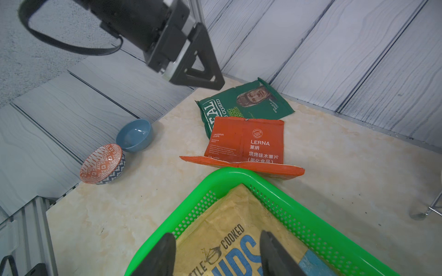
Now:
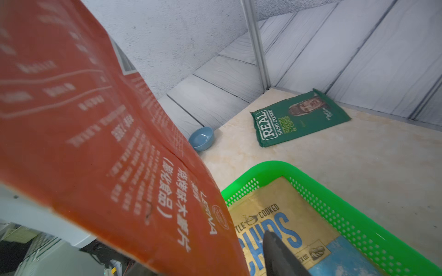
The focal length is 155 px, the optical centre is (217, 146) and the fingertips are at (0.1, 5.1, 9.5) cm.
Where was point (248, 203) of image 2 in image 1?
[206, 229]
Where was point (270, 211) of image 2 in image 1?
[234, 236]
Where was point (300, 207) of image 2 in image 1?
[265, 221]
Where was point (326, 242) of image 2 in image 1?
[296, 261]
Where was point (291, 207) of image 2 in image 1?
[256, 223]
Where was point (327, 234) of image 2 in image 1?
[296, 251]
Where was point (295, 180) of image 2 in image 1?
[255, 188]
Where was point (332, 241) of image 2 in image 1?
[302, 259]
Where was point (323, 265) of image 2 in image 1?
out of view
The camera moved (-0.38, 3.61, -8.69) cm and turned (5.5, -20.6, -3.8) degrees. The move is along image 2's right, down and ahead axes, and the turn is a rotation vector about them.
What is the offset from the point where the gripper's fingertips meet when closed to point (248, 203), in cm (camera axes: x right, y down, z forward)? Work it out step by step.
Same point in image 1: (206, 229)
Lens distortion: small
Corrected for the turn = (206, 229) rotated by (-5.5, 20.6, 3.8) degrees = (257, 254)
Parallax in y = 254 − 203 = 51 px
Pixels from centre = 254 − 146 = 108 px
Depth = (focal length × move down − pixels from centre × move ahead) / parallax = (155 × 3.61 − 108 × (-8.69)) / 51 = (559.55 − (-938.52)) / 51 = 1498.07 / 51 = 29.4 cm
Right of the camera ≈ 5.8 cm
Down from the camera ≈ 10.1 cm
From the fingertips = (right, down, depth) − fingertips = (5.8, 10.1, 29.4) − (0.1, 5.1, 9.5) = (5.7, 5.0, 19.9) cm
Is that point where the fingertips would close? no
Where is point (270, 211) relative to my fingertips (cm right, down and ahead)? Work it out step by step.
Same point in image 1: (234, 236)
Lens distortion: small
Corrected for the turn = (234, 236) rotated by (-5.5, 20.6, 3.8) degrees = (291, 272)
Parallax in y = 272 − 211 = 61 px
Pixels from centre = 272 − 146 = 126 px
Depth = (focal length × move down − pixels from centre × move ahead) / parallax = (155 × 3.61 − 126 × (-8.69)) / 61 = (559.55 − (-1094.94)) / 61 = 1654.49 / 61 = 27.1 cm
Right of the camera ≈ 9.1 cm
Down from the camera ≈ 10.5 cm
From the fingertips = (right, down, depth) − fingertips = (9.1, 10.5, 27.1) − (0.1, 5.1, 9.5) = (9.0, 5.4, 17.6) cm
Is that point where the fingertips would close? no
